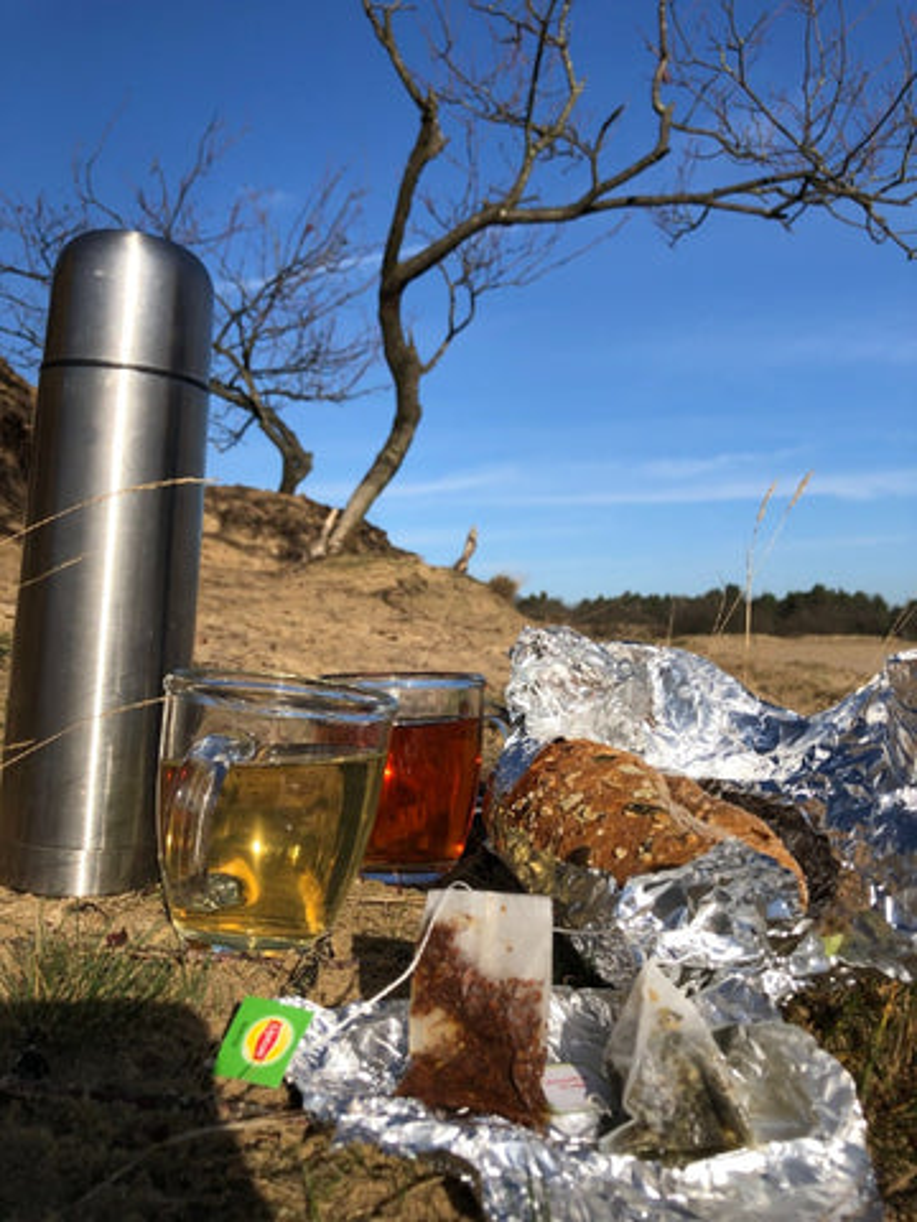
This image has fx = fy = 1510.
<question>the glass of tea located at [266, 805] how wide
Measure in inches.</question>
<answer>4 inches</answer>
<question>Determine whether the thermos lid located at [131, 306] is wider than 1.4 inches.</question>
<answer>yes</answer>
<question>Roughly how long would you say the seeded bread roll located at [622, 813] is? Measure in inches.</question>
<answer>5 inches</answer>
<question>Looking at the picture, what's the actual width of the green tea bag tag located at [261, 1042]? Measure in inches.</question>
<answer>1 inch</answer>
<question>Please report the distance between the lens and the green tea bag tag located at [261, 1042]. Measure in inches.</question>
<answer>18 inches</answer>
